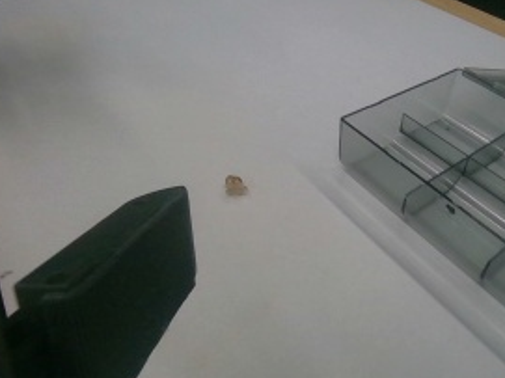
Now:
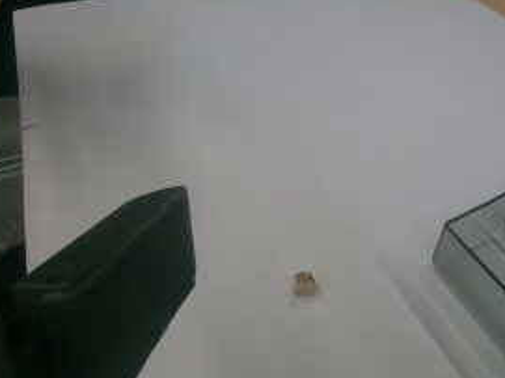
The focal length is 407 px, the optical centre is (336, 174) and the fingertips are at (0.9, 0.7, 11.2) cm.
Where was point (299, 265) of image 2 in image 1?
[228, 175]
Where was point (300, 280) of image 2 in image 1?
[230, 182]
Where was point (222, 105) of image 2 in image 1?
[154, 71]
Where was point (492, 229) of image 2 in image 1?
[390, 136]
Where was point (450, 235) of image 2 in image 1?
[348, 127]
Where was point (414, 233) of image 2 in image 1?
[327, 147]
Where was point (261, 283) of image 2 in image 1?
[197, 190]
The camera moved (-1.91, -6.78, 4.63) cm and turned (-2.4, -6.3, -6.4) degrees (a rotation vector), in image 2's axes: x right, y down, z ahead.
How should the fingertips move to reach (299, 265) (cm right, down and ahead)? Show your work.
In image 1: (228, 175)
Lens distortion: small
Corrected for the turn = (228, 175) rotated by (2.4, 6.3, 6.4) degrees = (276, 149)
Shift in y = 149 - 265 = -116 px
Pixels from centre = 149 - 174 = -25 px
Depth = (focal length × move down - pixels from centre × move ahead) / shift = (407 × (-6.78) - (-25) × 4.63) / (-116) = (-2759.46 - (-115.75)) / (-116) = -2643.71 / (-116) = 22.8 cm
Right of the camera = (x - centre x) × depth / focal length = (299 - 336) × 22.8 / 407 = -2.1 cm
Down from the camera = (y - centre y) × depth / focal length = (265 - 174) × 22.8 / 407 = 5.1 cm
From the fingertips = (right, down, depth) - fingertips = (-2.1, 5.1, 22.8) - (0.9, 0.7, 11.2) = (-3.0, 4.4, 11.6) cm
Between the fingers? no
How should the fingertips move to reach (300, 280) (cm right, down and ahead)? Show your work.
In image 1: (230, 182)
Lens distortion: small
Corrected for the turn = (230, 182) rotated by (2.4, 6.3, 6.4) degrees = (277, 156)
Shift in y = 156 - 280 = -124 px
Pixels from centre = 156 - 174 = -18 px
Depth = (focal length × move down - pixels from centre × move ahead) / shift = (407 × (-6.78) - (-18) × 4.63) / (-124) = (-2759.46 - (-83.34)) / (-124) = -2676.12 / (-124) = 21.6 cm
Right of the camera = (x - centre x) × depth / focal length = (300 - 336) × 21.6 / 407 = -1.9 cm
Down from the camera = (y - centre y) × depth / focal length = (280 - 174) × 21.6 / 407 = 5.6 cm
From the fingertips = (right, down, depth) - fingertips = (-1.9, 5.6, 21.6) - (0.9, 0.7, 11.2) = (-2.8, 4.9, 10.4) cm
Between the fingers? no
